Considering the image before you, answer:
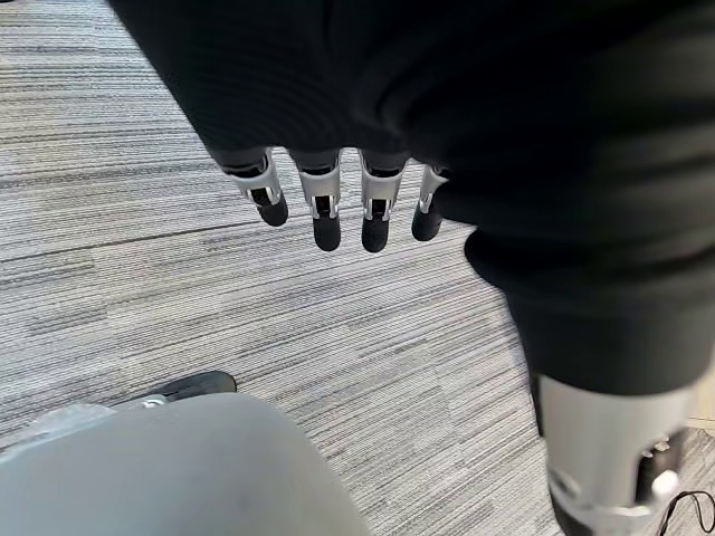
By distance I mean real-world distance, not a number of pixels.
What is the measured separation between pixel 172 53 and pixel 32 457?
7.57 inches

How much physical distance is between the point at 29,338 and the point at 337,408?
401 millimetres

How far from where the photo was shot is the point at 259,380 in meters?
0.512

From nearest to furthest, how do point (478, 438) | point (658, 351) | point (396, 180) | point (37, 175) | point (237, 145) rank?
1. point (658, 351)
2. point (237, 145)
3. point (396, 180)
4. point (37, 175)
5. point (478, 438)

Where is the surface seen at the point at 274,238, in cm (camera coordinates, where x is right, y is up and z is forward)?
(-13.8, 7.7, 53.6)

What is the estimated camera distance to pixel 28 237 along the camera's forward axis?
1.371ft

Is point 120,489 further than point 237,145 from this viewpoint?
Yes

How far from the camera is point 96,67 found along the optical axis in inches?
17.98

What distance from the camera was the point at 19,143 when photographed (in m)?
0.420

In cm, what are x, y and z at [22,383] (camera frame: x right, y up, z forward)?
(-39.4, -10.9, 40.5)

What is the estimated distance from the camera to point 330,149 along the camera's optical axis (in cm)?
9.8

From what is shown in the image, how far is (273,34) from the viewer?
0.214 feet

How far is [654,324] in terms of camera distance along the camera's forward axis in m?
0.062

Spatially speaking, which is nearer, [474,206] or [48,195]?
[474,206]

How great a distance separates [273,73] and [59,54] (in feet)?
1.895

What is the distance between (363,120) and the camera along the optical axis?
8.1cm

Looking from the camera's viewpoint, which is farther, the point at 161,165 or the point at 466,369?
the point at 466,369

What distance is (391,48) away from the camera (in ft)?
0.195

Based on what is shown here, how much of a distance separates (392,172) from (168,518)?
0.177 m

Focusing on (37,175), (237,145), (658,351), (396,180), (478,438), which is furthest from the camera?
(478,438)

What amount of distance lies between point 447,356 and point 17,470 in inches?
23.48

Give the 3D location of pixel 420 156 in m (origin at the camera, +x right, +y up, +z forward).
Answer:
(0.012, 0.028, 0.075)

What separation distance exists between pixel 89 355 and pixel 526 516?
0.815 m
